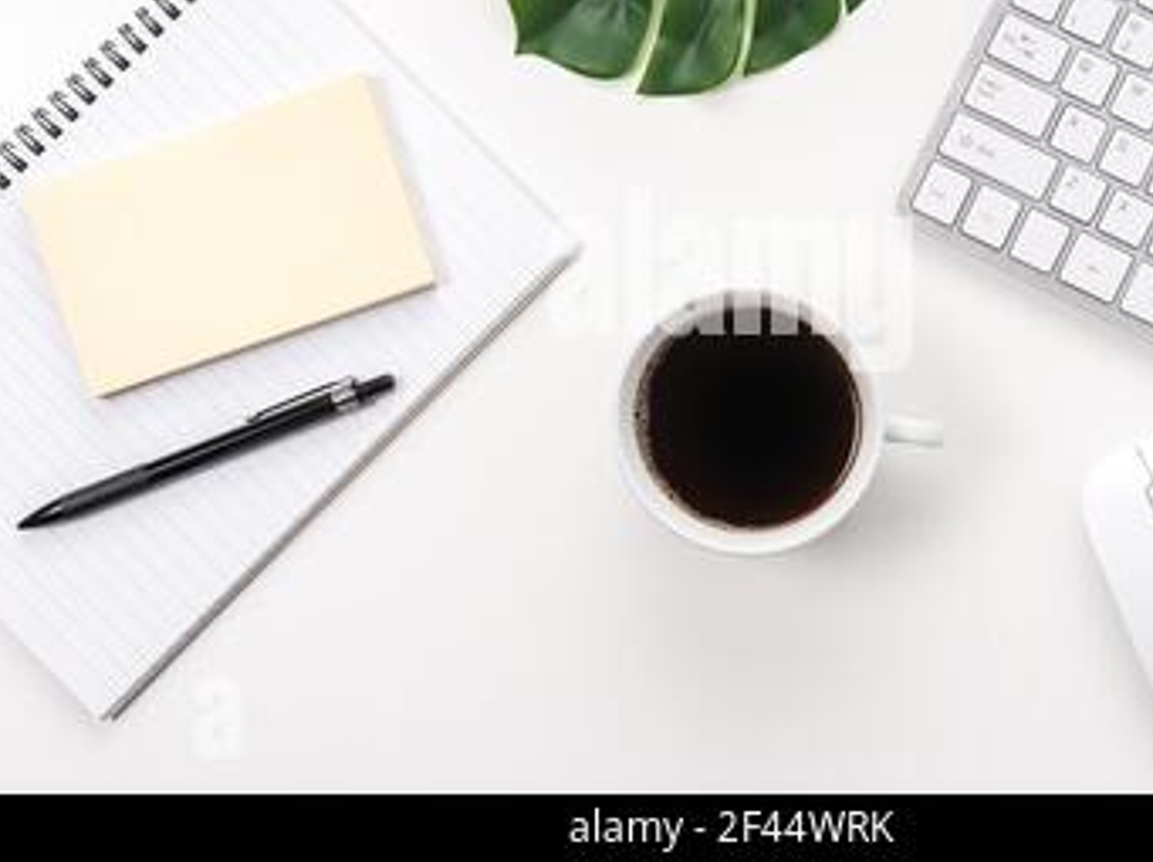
Q1. how far away is the black coffee from the camera in this shot
Report lengths in centimeters. A rough figure will do. Tell me briefly.
A1. Close to 87cm.

Q2. distance camera the spot at <248, 403>
Report lengths in centimeters. A rough figure will do. Tell me briefly.
A2. The camera is 91cm from the spot at <248, 403>.

Q3. What distance separates the black pen from the camera? Report lengths in centimeters. A rough figure will do. Tell me briefly.
A3. Maybe 90cm.

Q4. Looking at this photo, what's the depth of the yellow sticky note? Report lengths in centimeters. A rough figure will do. Tell me briefly.
A4. About 90cm from the camera.

Q5. How far into the scene is the spot at <502, 336>, counting from the camera? Report lengths in centimeters. A rough figure will do. Tell me briefly.
A5. It's roughly 91cm from the lens.

Q6. Need depth of the white coffee cup from the camera. Report lengths in centimeters. A rough figure will do. Tell me briefly.
A6. Roughly 84cm.

Q7. Would the spot at <353, 282> be more than 200cm from the camera in this shot? Return a boolean.
A7. False

